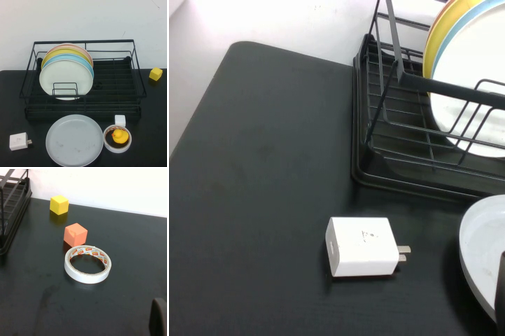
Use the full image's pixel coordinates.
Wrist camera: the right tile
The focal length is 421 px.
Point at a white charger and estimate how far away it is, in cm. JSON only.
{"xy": [362, 246], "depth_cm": 36.4}
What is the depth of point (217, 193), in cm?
40.6
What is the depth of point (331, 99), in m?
0.595
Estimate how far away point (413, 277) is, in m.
0.391
